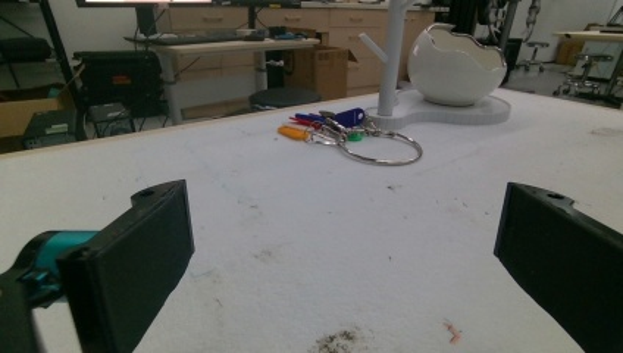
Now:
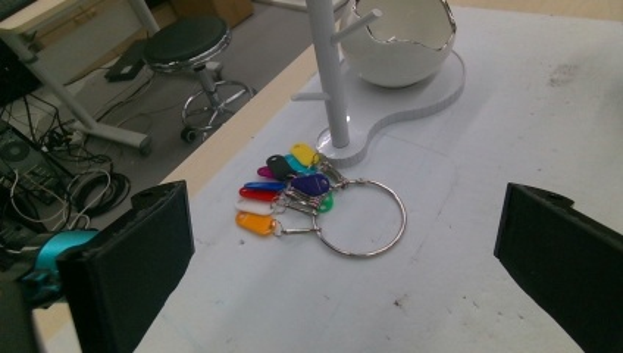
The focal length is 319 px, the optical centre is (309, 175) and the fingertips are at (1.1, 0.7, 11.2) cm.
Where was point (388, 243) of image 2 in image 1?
[399, 161]
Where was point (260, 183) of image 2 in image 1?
[307, 117]
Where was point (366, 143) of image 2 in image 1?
[405, 117]
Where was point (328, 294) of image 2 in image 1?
[332, 171]
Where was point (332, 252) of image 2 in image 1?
[348, 156]
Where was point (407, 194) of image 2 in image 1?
[430, 148]
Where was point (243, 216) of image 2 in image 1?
[283, 128]
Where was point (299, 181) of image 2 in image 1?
[339, 115]
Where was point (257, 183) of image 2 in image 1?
[305, 113]
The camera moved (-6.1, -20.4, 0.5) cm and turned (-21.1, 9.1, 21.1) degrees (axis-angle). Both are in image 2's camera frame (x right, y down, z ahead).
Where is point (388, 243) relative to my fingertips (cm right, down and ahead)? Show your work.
In image 1: (399, 161)
Lens distortion: small
Corrected for the turn = (399, 161) rotated by (21.1, -9.1, -21.1) degrees = (319, 15)
Shift in y = 15 - 243 = -228 px
Pixels from centre = 15 - 175 = -160 px
Depth = (focal length · move down - pixels from centre · move ahead) / shift = (319 · (-20.4) - (-160) · 0.5) / (-228) = (-6507.6 - (-80)) / (-228) = -6427.6 / (-228) = 28.2 cm
Right of the camera = (x - centre x) · depth / focal length = (388 - 309) · 28.2 / 319 = 7.0 cm
Down from the camera = (y - centre y) · depth / focal length = (243 - 175) · 28.2 / 319 = 6.0 cm
Offset = (right, down, depth) - fingertips = (7.0, 6.0, 28.2) - (1.1, 0.7, 11.2) = (5.9, 5.3, 17.0) cm
Between the fingers? no
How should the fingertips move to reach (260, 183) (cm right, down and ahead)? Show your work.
In image 1: (307, 117)
Lens distortion: small
Corrected for the turn = (307, 117) rotated by (21.1, -9.1, -21.1) degrees = (204, -4)
Shift in y = -4 - 183 = -187 px
Pixels from centre = -4 - 175 = -179 px
Depth = (focal length · move down - pixels from centre · move ahead) / shift = (319 · (-20.4) - (-179) · 0.5) / (-187) = (-6507.6 - (-89.5)) / (-187) = -6418.1 / (-187) = 34.3 cm
Right of the camera = (x - centre x) · depth / focal length = (260 - 309) · 34.3 / 319 = -5.3 cm
Down from the camera = (y - centre y) · depth / focal length = (183 - 175) · 34.3 / 319 = 0.9 cm
Offset = (right, down, depth) - fingertips = (-5.3, 0.9, 34.3) - (1.1, 0.7, 11.2) = (-6.4, 0.2, 23.1) cm
Between the fingers? no
